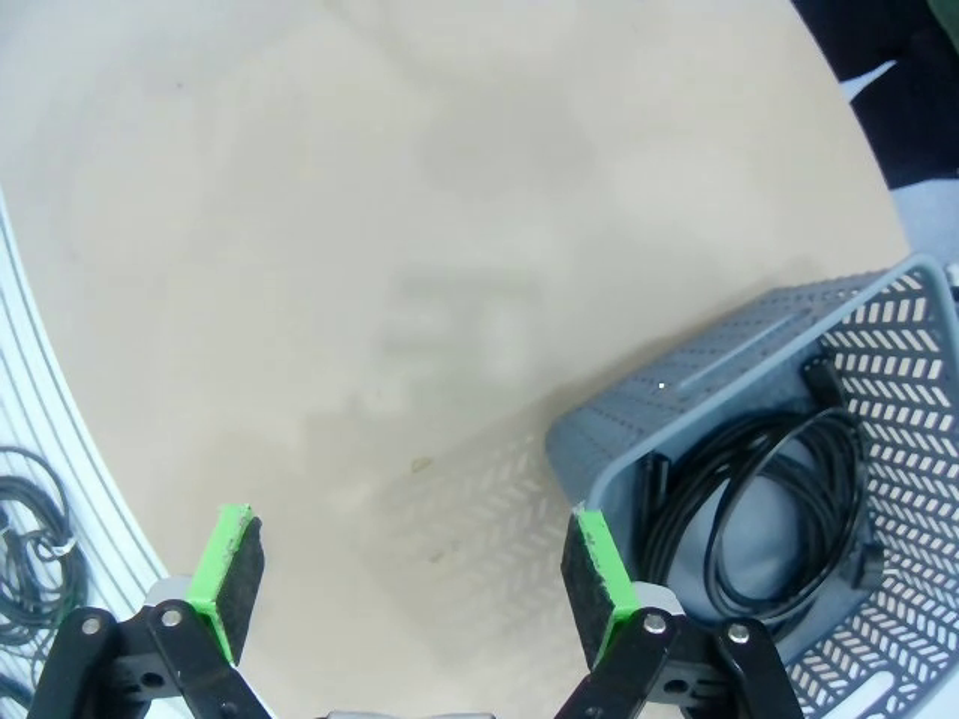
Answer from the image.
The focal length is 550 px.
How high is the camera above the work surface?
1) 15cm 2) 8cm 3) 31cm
3
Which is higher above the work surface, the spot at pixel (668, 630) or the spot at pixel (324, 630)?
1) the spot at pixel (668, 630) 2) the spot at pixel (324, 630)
1
